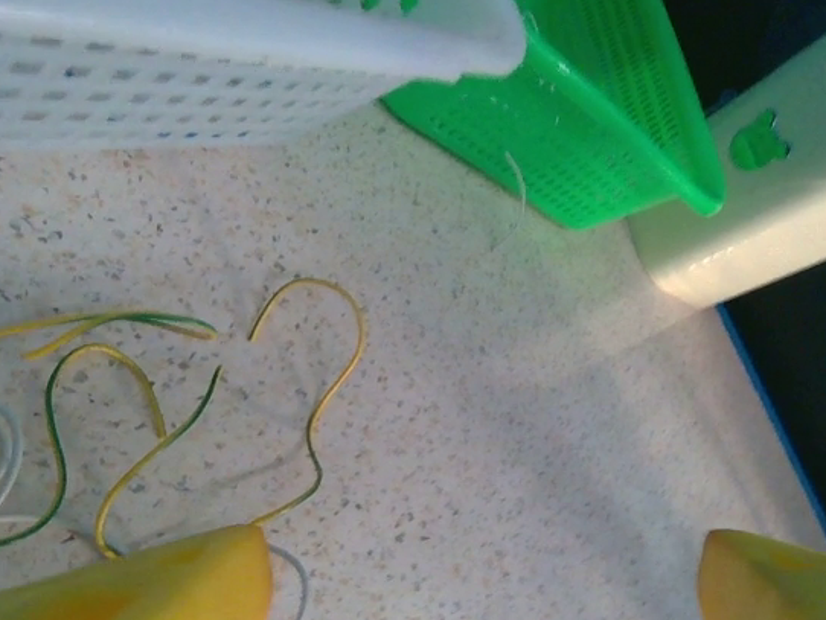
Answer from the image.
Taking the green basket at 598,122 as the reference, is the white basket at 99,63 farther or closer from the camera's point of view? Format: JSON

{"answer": "closer"}

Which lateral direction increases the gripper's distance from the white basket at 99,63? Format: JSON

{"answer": "right"}

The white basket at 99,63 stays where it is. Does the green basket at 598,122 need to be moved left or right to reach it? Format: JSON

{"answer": "left"}

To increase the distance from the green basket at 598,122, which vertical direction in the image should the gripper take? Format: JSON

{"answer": "down"}

